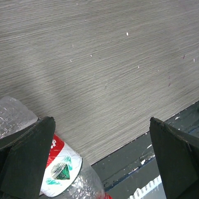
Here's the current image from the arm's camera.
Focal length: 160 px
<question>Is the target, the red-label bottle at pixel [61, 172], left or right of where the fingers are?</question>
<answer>Going by the photo, left.</answer>
